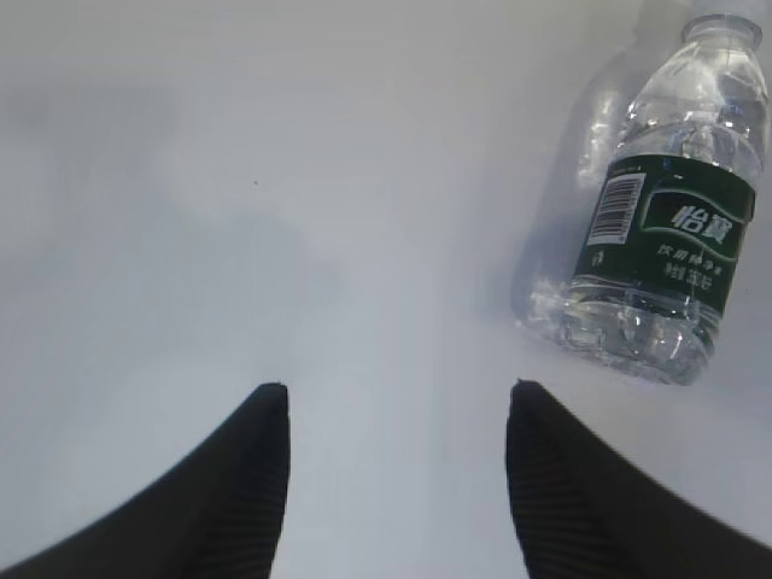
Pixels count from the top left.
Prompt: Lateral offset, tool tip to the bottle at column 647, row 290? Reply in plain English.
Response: It's 9.7 centimetres to the right.

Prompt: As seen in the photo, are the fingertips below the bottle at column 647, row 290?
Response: Yes.

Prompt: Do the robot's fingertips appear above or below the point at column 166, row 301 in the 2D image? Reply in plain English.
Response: In the 2D image, the robot's fingertips are below the point at column 166, row 301.

